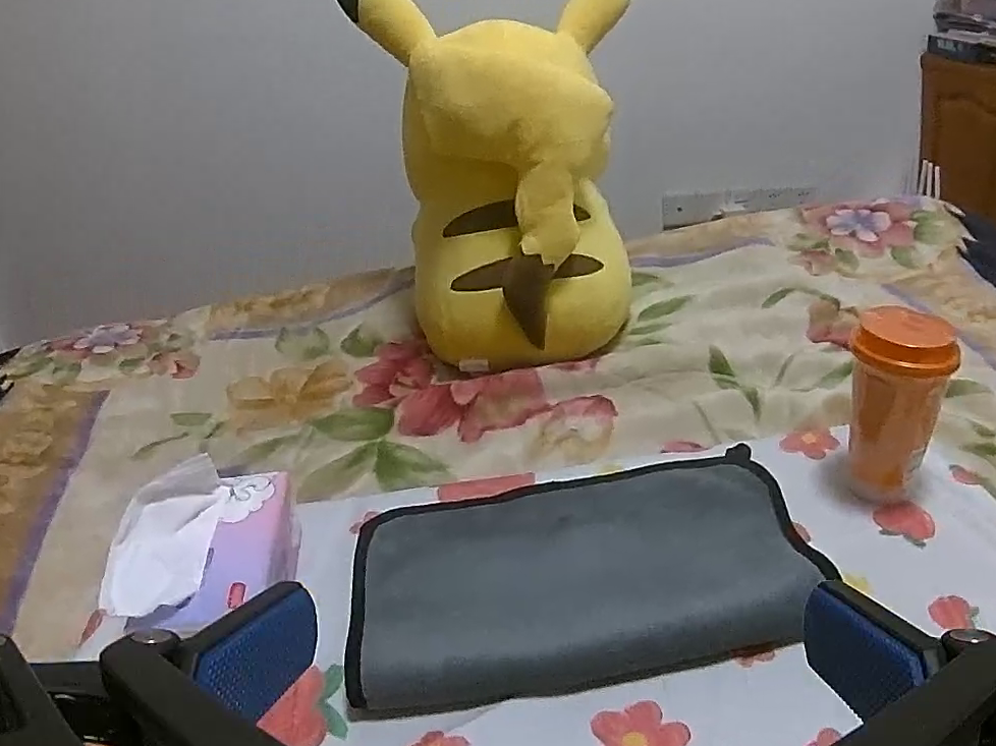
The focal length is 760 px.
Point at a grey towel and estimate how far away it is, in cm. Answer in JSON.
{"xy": [595, 579], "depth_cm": 47.4}
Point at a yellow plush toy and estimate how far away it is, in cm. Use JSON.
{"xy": [504, 119], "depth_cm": 66.2}
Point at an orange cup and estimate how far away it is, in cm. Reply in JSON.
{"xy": [905, 354], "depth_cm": 47.5}
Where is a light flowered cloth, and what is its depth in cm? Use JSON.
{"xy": [323, 386], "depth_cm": 80.0}
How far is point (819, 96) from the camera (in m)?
1.75
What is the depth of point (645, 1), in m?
1.57
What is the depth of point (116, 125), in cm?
144.1
